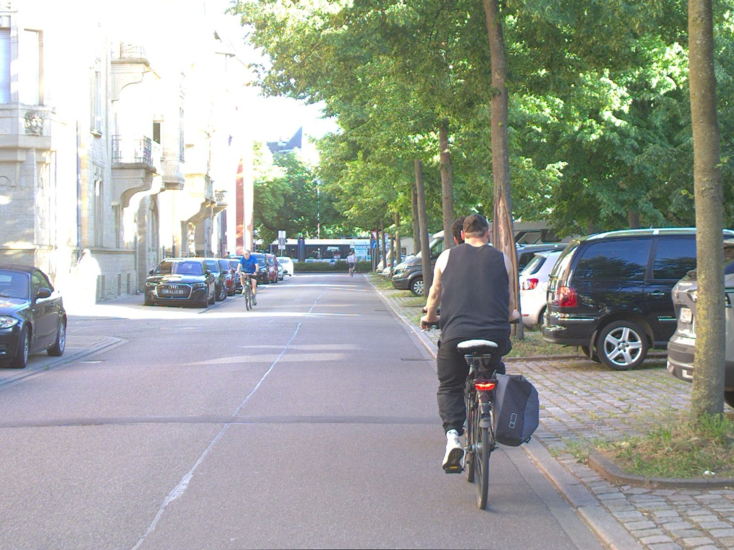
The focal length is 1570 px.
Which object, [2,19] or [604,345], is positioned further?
[2,19]

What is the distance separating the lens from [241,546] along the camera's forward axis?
794 cm

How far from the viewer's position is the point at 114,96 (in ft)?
167

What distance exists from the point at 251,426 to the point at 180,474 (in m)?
2.99

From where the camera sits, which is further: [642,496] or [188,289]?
[188,289]

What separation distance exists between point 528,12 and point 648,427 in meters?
10.8

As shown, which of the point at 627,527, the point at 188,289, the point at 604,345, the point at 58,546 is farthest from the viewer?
the point at 188,289

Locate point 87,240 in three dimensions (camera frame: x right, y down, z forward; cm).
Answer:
(-834, -103, 4687)

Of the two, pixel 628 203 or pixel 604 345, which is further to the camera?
pixel 628 203

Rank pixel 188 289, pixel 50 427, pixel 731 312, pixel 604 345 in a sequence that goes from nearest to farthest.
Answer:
pixel 731 312 → pixel 50 427 → pixel 604 345 → pixel 188 289

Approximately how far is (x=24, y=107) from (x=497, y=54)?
20.5 m

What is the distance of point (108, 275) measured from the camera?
43.3m

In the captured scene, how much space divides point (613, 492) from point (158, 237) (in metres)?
53.0

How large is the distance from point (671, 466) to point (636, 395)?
5954 mm

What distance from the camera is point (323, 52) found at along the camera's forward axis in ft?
74.0

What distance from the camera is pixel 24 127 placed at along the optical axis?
40.8 meters

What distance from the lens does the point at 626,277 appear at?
19.7 m

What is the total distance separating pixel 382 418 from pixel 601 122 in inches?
1124

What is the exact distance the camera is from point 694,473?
9883mm

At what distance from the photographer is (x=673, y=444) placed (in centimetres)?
1052

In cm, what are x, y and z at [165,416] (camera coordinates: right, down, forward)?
(-181, 127, 1414)

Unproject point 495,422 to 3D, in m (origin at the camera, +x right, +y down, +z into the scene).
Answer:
(0.71, 0.82, 8.76)

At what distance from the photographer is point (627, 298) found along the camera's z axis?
1957 cm
